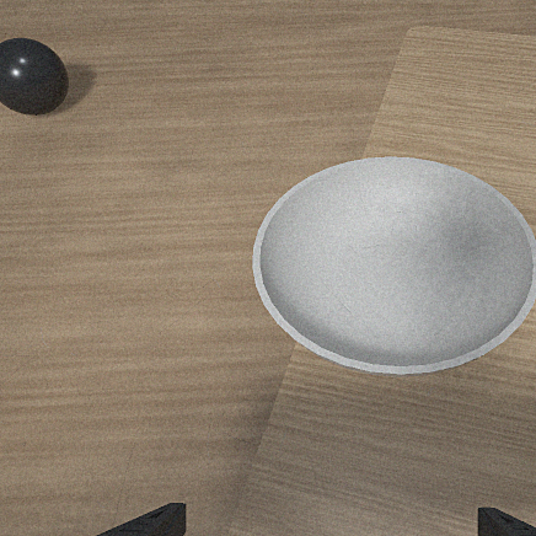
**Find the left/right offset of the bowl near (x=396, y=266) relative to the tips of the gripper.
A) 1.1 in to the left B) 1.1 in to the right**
B) 1.1 in to the right

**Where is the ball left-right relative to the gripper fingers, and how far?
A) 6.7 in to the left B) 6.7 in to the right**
A) 6.7 in to the left

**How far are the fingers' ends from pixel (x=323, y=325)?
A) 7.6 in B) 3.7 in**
B) 3.7 in

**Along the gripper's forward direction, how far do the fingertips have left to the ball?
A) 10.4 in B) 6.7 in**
B) 6.7 in

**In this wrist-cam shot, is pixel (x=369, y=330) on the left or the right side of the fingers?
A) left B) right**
B) right

